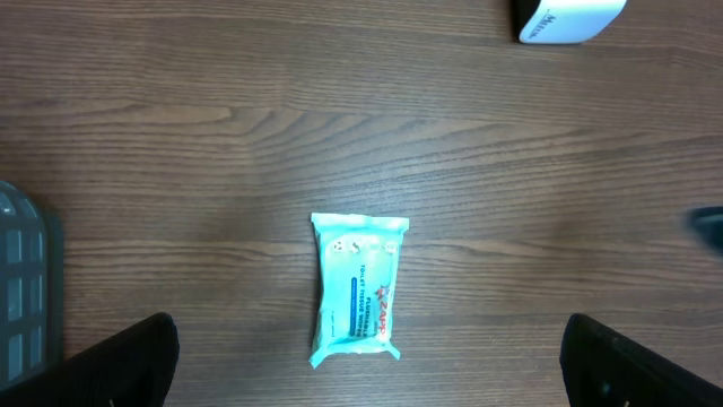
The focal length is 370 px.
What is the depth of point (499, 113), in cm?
37.7
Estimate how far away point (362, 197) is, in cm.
34.7
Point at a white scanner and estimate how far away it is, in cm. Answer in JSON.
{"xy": [558, 22], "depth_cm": 35.5}
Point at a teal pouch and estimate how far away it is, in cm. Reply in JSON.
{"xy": [357, 239], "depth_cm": 32.5}
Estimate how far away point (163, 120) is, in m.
0.326
